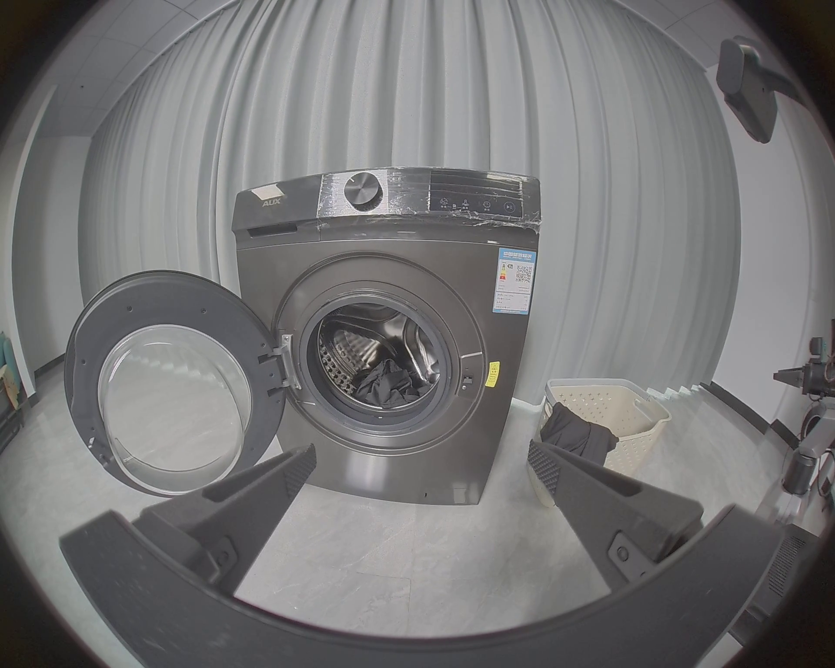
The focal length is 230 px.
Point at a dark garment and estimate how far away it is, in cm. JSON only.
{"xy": [387, 386], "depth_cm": 56.8}
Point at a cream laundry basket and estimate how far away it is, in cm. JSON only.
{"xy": [616, 404], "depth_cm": 64.0}
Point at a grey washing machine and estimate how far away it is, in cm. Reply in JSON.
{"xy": [372, 337], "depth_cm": 73.8}
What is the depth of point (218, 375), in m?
0.32
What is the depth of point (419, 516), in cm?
55.5
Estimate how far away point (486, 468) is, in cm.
50.8
